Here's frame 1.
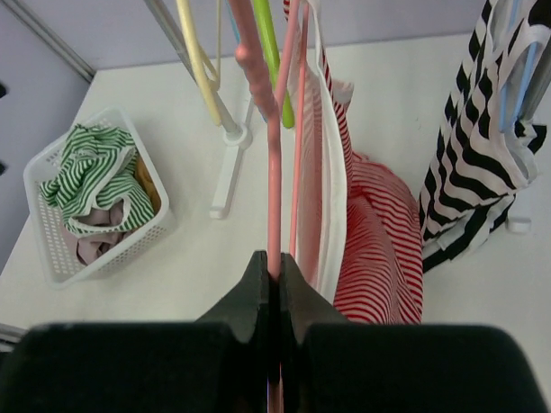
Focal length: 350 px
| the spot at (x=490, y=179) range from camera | 13.7 in |
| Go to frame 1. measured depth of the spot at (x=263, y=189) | 27.0 in |
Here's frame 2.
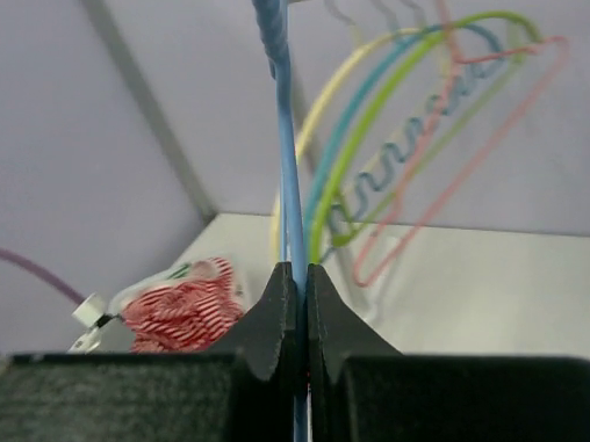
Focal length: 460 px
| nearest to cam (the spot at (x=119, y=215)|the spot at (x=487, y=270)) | The spot at (x=487, y=270) |
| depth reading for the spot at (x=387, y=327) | 28.8 in |
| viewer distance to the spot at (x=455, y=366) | 1.3 in |
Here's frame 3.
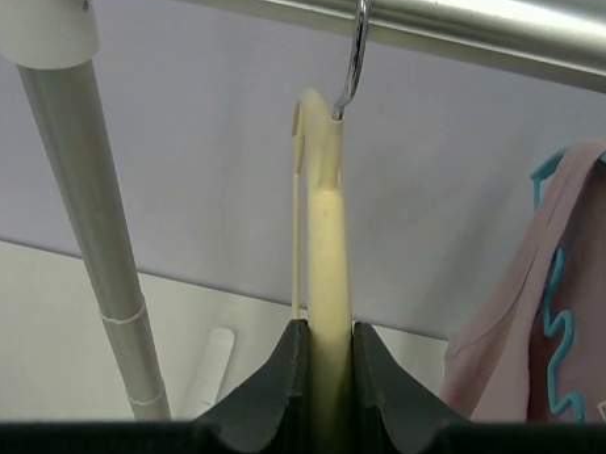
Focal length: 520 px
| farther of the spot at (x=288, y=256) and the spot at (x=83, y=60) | The spot at (x=288, y=256) |
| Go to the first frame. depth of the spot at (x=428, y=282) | 20.8 in |
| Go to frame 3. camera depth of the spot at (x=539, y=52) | 4.5 in |
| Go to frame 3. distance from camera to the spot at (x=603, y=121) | 15.4 in |
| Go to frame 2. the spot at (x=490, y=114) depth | 27.0 in |
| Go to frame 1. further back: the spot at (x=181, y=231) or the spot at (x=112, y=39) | The spot at (x=112, y=39) |
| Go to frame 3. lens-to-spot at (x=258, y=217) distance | 22.2 in |
